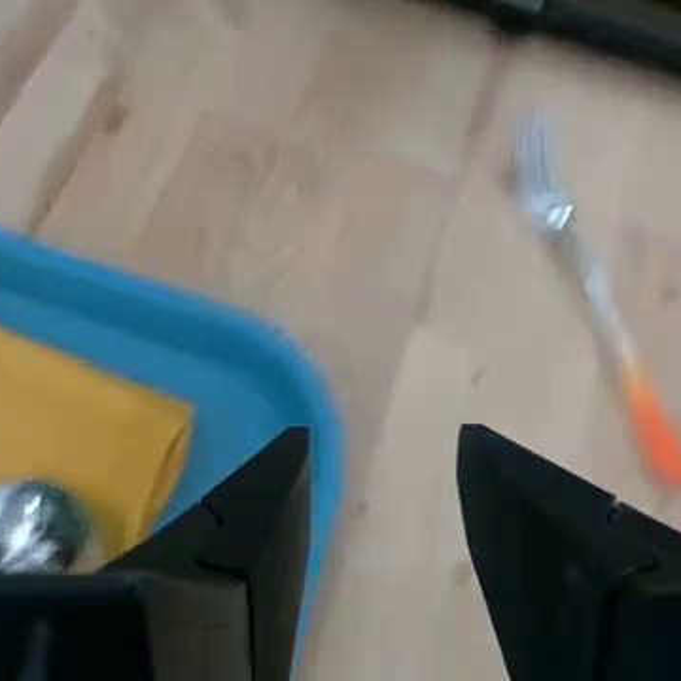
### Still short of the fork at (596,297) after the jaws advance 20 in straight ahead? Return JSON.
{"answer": false}

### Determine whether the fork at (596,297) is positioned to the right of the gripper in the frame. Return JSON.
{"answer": true}

